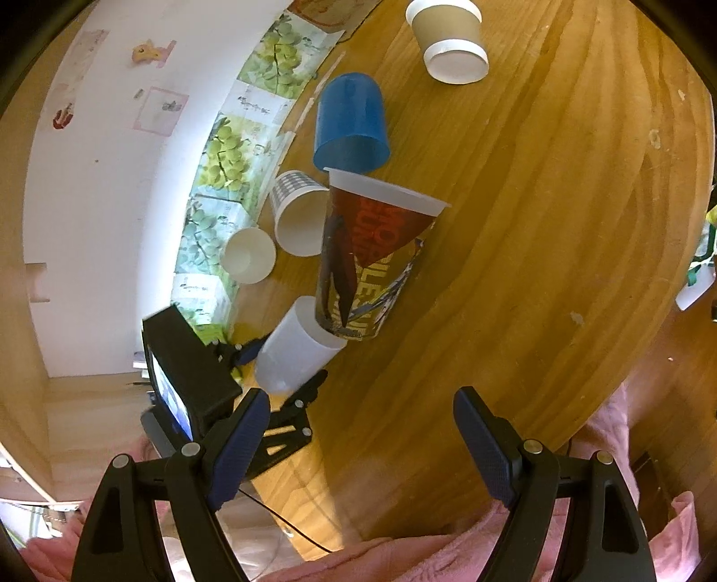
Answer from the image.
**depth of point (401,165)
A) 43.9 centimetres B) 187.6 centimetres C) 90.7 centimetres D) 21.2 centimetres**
D) 21.2 centimetres

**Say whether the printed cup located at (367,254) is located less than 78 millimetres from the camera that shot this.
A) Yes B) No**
B) No

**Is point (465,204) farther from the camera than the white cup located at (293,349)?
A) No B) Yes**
A) No

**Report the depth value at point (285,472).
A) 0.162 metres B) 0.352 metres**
B) 0.352 metres

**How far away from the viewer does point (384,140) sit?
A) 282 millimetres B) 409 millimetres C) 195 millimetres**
C) 195 millimetres

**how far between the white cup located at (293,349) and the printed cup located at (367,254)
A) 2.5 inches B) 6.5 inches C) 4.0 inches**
C) 4.0 inches

